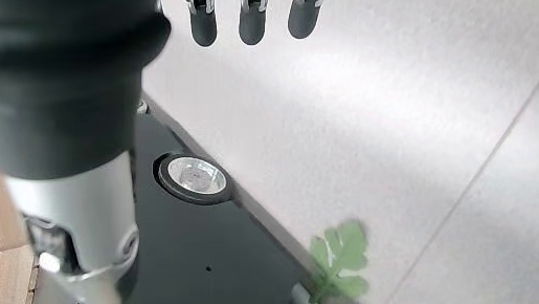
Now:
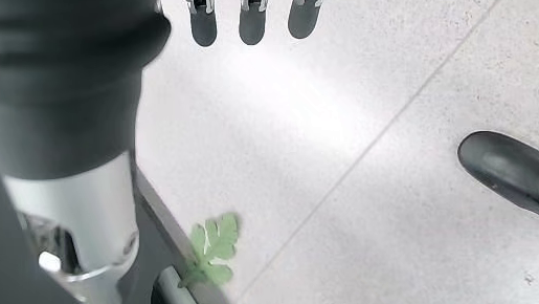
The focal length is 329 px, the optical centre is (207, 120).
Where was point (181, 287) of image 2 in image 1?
[313, 303]
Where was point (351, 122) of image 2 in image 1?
[479, 102]
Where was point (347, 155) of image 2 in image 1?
[484, 140]
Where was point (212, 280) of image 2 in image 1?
[346, 293]
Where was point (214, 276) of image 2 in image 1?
[346, 289]
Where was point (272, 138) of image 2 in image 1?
[384, 136]
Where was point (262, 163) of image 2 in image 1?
[377, 163]
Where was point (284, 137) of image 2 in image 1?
[398, 132]
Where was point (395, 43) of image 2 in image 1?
[515, 6]
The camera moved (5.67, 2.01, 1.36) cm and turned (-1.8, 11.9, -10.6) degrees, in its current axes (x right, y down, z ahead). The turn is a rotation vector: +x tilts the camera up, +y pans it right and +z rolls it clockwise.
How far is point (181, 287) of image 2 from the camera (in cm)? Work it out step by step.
Same point in image 1: (313, 303)
Lens distortion: small
With the camera's turn undone = (313, 303) rotated by (1.8, -11.9, 10.6) degrees = (208, 293)
Parallax in x = 208 − 181 = 27 px
Pixels from centre = 208 − 207 = 1 px
Depth = (focal length × move right − pixels from centre × move ahead) ÷ parallax = (329 × 5.67 − 1 × 1.36) ÷ 27 = (1865.43 − 1.36) ÷ 27 = 1864.07 ÷ 27 = 69.0 cm
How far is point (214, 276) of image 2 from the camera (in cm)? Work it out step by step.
Same point in image 1: (346, 289)
Lens distortion: small
With the camera's turn undone = (346, 289) rotated by (1.8, -11.9, 10.6) degrees = (240, 283)
Parallax in x = 240 − 214 = 26 px
Pixels from centre = 240 − 207 = 33 px
Depth = (focal length × move right − pixels from centre × move ahead) ÷ parallax = (329 × 5.67 − 33 × 1.36) ÷ 26 = (1865.43 − 44.88) ÷ 26 = 1820.55 ÷ 26 = 70.0 cm
